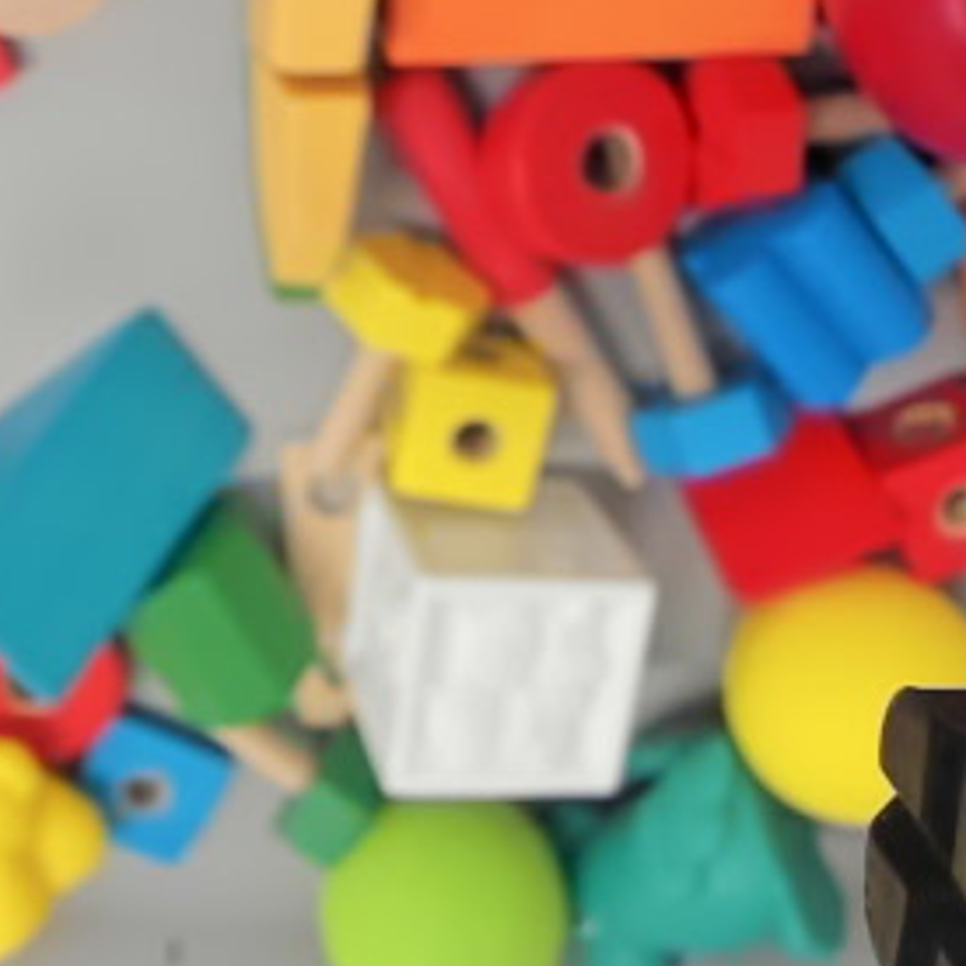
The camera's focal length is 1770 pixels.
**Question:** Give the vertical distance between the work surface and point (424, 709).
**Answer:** 5.6cm

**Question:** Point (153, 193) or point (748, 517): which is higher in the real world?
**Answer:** Point (748, 517)

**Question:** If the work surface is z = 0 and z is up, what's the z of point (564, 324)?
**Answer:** 1.7cm

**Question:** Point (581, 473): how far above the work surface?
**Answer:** 0.0cm

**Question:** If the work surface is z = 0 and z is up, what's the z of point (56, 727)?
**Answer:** 1.5cm

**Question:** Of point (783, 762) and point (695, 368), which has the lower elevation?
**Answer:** Point (695, 368)

